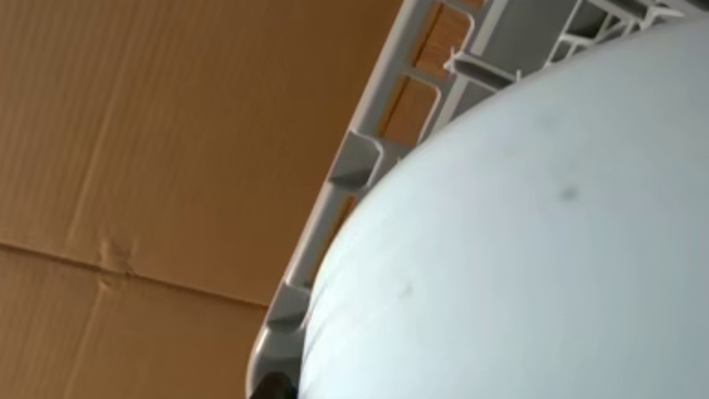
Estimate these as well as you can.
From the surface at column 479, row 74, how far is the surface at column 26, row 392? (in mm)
507 millimeters.
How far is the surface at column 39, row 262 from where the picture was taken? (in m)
0.484 meters.
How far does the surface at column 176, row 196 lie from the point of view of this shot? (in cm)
49.6 centimeters.
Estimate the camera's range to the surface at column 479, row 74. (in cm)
26.6 centimeters.
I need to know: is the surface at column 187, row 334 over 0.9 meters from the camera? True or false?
False.
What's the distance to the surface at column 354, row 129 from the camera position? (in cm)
31.4 centimeters.
